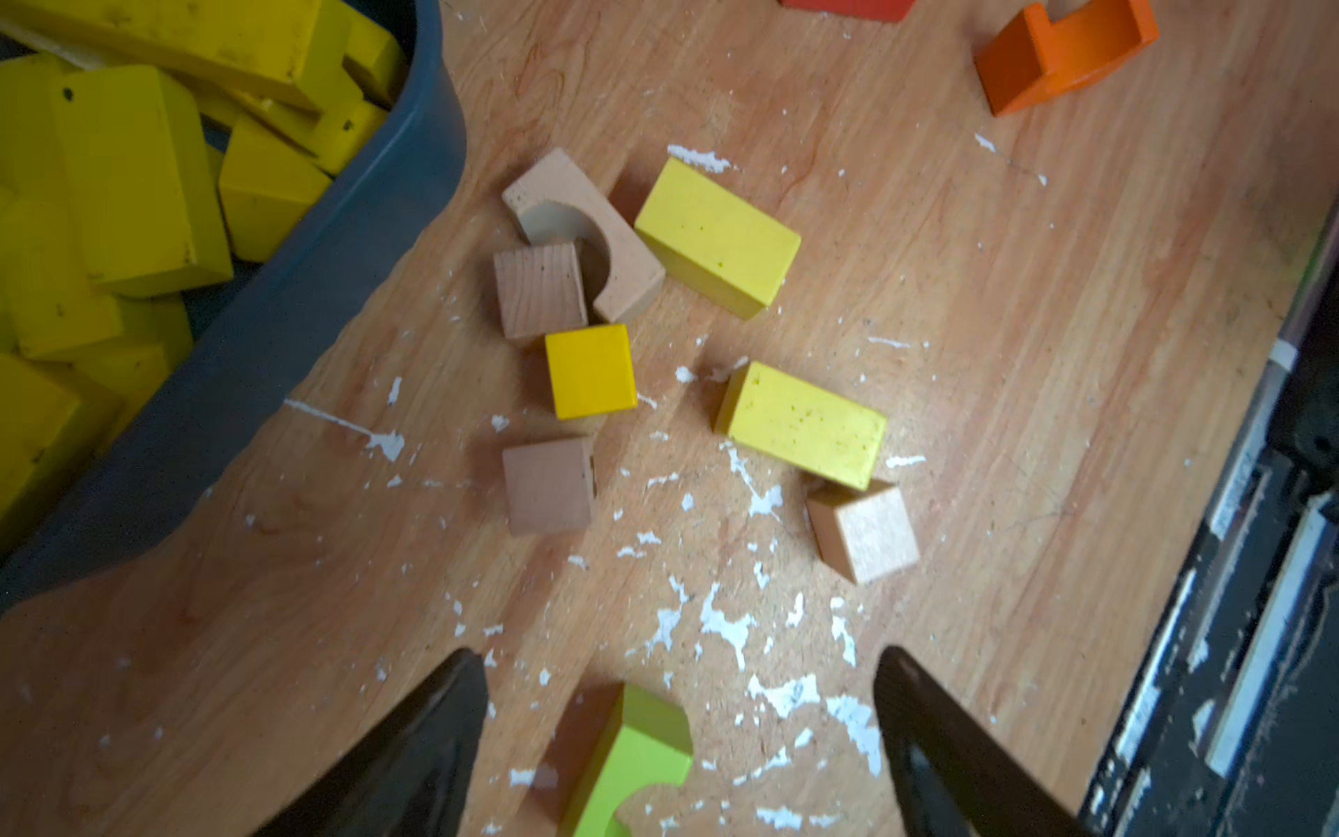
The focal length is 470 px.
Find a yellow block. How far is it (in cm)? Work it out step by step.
Pixel: (727, 251)
Opposite edges: (646, 201), (782, 283)
Size in the image = √((782 − 646)² + (283 − 201)²) = 159 px
True size ≈ 5.8 cm
Distance from the camera = focal length × true size / size in the image = 470 × 5.8 / 159 = 17.1 cm
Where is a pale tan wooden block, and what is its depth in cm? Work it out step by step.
Pixel: (560, 207)
Opposite edges: (526, 173), (645, 307)
Size in the image = √((645 − 526)² + (307 − 173)²) = 179 px
True size ≈ 6.2 cm
Distance from the camera = focal length × true size / size in the image = 470 × 6.2 / 179 = 16.3 cm
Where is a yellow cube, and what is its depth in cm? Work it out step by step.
Pixel: (593, 381)
Opposite edges: (550, 377), (631, 365)
Size in the image = √((631 − 550)² + (377 − 365)²) = 82 px
True size ≈ 2.9 cm
Distance from the camera = focal length × true size / size in the image = 470 × 2.9 / 82 = 16.6 cm
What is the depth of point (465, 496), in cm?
19.1
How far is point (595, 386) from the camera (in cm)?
17.0
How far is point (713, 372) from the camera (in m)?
0.205
